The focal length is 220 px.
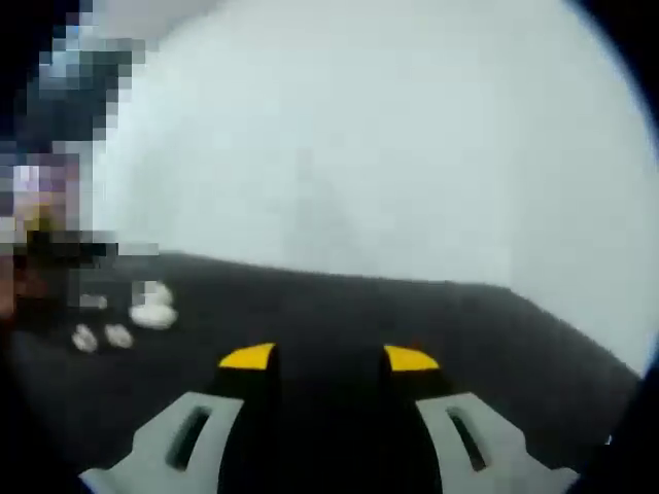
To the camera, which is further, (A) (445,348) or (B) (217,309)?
(B) (217,309)

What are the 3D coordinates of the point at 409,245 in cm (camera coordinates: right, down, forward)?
(20.4, -0.8, 53.3)

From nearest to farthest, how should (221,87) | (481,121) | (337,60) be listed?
(481,121), (337,60), (221,87)

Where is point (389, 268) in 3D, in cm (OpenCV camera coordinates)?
(15.7, 5.1, 55.1)

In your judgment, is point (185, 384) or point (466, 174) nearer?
point (185, 384)

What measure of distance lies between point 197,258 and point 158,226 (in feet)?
1.045

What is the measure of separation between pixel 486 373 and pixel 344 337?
0.535 ft

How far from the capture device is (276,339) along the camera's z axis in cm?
22.2

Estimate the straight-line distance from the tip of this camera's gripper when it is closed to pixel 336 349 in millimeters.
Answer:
95

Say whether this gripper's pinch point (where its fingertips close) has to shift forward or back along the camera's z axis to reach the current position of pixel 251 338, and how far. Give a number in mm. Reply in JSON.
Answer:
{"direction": "forward", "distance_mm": 89}

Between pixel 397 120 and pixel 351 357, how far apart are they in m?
0.570

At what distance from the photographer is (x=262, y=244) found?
627 millimetres

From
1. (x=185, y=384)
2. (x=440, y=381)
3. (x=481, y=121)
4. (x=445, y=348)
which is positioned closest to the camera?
(x=440, y=381)

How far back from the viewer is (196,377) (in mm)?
133

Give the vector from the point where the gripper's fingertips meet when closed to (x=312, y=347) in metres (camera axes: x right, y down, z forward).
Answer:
(-0.029, 0.048, 0.083)

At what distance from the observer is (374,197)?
54.1 cm

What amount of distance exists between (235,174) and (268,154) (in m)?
0.128

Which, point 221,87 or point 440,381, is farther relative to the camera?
point 221,87

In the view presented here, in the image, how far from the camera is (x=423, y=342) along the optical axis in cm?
21.9

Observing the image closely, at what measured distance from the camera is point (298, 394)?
12.7 cm

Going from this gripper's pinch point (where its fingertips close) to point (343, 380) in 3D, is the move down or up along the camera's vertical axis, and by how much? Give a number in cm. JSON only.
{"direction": "down", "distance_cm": 4.5}

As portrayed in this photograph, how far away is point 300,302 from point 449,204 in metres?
0.434

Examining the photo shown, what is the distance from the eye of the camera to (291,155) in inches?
22.78

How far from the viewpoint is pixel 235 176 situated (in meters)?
0.623

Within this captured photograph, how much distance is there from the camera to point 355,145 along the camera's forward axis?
536 millimetres

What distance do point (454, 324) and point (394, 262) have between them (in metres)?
0.294

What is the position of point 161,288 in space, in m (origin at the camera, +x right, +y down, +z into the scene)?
(-0.258, 0.062, 0.259)
